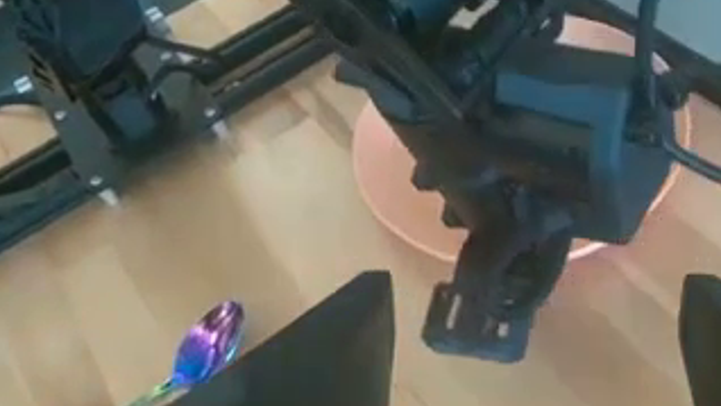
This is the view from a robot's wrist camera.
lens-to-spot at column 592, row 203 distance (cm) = 29
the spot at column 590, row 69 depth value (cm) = 28
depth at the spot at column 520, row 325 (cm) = 38
